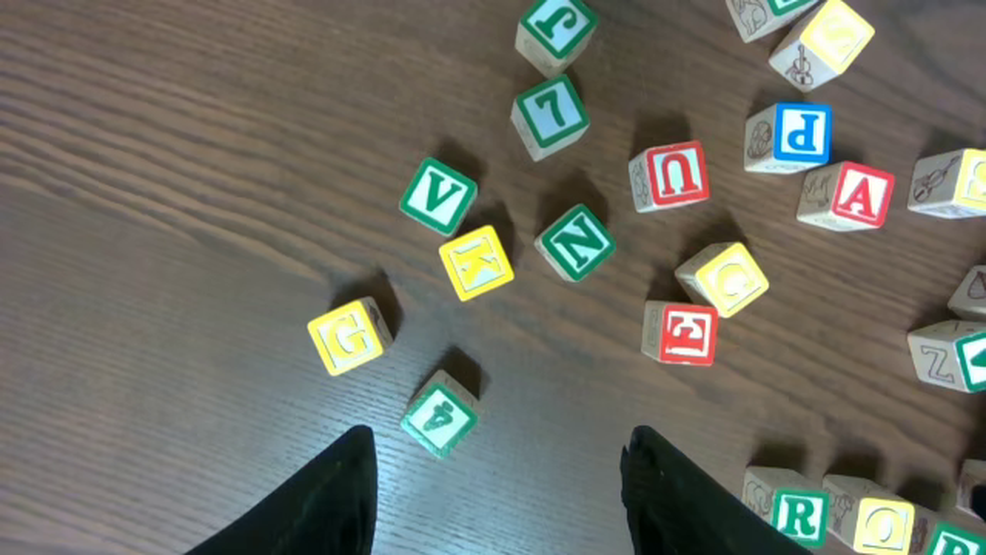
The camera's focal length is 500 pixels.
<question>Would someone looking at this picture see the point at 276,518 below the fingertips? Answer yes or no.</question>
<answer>Yes.</answer>
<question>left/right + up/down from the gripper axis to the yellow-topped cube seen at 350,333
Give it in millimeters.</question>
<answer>To line the gripper up with the yellow-topped cube seen at 350,333 in its own frame, it should move 73 mm left and 63 mm down.</answer>
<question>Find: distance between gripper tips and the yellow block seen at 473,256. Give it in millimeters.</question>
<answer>The fingertips are 163 mm from the yellow block seen at 473,256.</answer>
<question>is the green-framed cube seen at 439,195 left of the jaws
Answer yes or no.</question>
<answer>Yes</answer>
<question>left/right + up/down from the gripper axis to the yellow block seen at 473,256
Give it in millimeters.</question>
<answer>To center the yellow block seen at 473,256 on the tool axis, the gripper moves 11 mm left and 29 mm down.</answer>
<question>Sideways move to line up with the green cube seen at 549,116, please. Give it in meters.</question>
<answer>0.027 m right, more or less.</answer>
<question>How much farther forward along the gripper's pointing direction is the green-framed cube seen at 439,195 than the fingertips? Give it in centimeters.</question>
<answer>17.3 cm in the pointing direction.</answer>
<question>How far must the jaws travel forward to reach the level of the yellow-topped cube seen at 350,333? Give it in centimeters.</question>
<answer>14.2 cm.</answer>
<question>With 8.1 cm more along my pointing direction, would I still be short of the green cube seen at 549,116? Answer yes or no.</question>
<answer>Yes</answer>
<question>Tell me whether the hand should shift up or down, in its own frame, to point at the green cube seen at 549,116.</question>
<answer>To aim directly at the green cube seen at 549,116, the end effector must shift, in its own frame, up.</answer>
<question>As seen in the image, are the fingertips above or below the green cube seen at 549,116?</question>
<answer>The fingertips appear below the green cube seen at 549,116 in the image.</answer>
